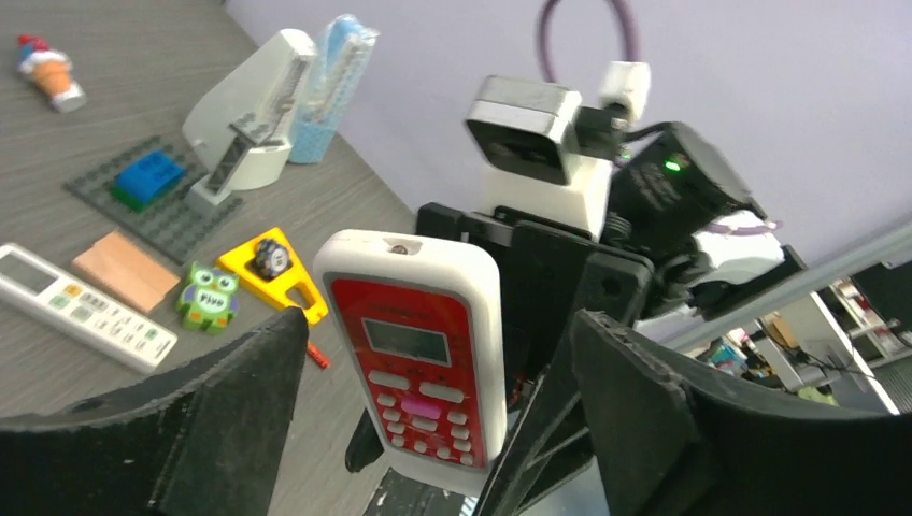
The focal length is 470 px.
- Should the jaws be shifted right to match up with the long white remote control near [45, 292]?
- no
